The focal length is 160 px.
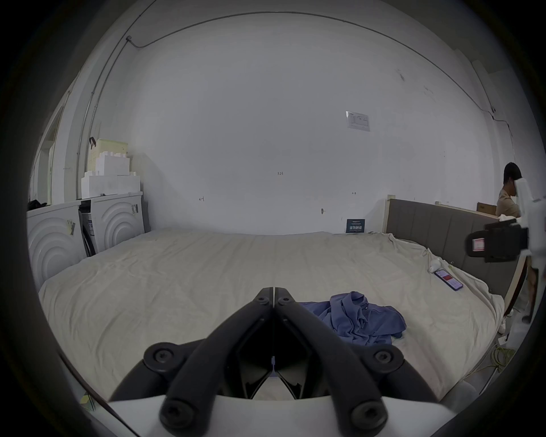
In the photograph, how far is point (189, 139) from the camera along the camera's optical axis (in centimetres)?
114.9

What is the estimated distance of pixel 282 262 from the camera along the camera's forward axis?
0.724 meters

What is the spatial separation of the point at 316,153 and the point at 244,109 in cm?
67.8

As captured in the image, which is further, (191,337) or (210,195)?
(210,195)

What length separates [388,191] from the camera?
118.7 cm

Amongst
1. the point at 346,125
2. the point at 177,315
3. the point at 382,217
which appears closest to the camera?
the point at 177,315

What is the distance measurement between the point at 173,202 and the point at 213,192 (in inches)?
16.42

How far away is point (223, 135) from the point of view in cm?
114.4

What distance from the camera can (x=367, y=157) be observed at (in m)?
1.144

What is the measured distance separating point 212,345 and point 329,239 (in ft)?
3.549

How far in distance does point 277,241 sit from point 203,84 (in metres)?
1.533

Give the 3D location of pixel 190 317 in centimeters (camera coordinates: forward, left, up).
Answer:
(34.8, 22.5, -26.8)

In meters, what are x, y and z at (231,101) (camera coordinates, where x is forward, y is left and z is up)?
(1.085, 0.352, 0.976)

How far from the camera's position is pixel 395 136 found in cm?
108.9

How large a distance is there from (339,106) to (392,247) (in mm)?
1168

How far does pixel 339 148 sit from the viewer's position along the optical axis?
1143 mm

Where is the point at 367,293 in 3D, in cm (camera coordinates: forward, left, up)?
(46.0, -32.4, -25.7)

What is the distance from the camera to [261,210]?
1.246 metres

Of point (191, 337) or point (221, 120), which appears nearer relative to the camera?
point (191, 337)

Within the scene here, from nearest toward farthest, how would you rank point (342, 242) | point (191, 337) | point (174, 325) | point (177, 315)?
1. point (191, 337)
2. point (174, 325)
3. point (177, 315)
4. point (342, 242)

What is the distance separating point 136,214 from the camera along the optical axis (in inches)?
41.67

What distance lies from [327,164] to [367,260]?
790 millimetres

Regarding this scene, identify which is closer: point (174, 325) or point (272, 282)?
point (174, 325)
